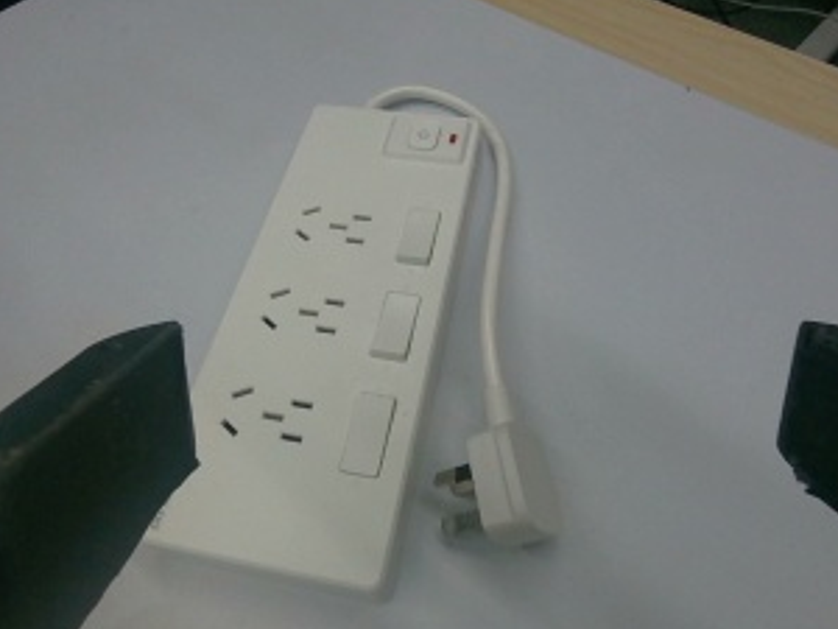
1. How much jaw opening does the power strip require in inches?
It's about 3.3 in across.
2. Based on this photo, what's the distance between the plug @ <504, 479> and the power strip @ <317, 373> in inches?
The distance is about 3.1 in.
